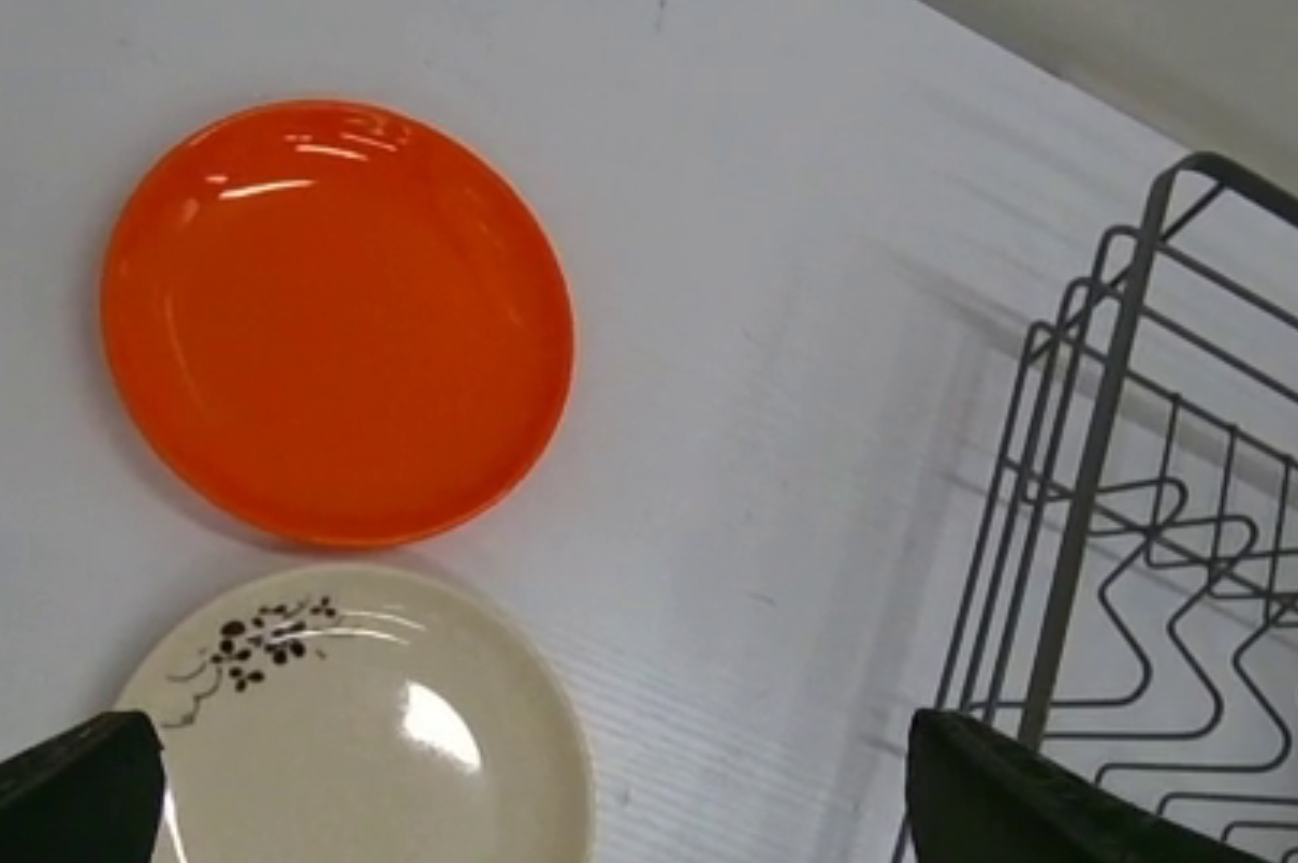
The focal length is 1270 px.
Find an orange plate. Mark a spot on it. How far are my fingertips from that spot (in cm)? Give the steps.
Where the fingertips would meet: at (522, 739), depth ≈ 14.9 cm
Orange plate: at (330, 301), depth ≈ 41.6 cm
Ahead = object depth - fingertip depth = 41.6 - 14.9 = 26.7 cm
Right of the fingertips ≈ -7.4 cm
Down from the fingertips ≈ -11.5 cm
Straight-line distance = sqrt(ahead^2 + right^2 + down^2) = sqrt(26.7^2 + (-7.4)^2 + (-11.5)^2) = 30.0 cm
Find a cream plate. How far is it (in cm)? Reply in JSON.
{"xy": [375, 848], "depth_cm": 39.0}
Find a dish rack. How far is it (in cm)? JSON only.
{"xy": [1267, 590], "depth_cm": 51.5}
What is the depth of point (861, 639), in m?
0.460
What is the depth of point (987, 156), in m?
0.519
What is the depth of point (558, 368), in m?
0.433
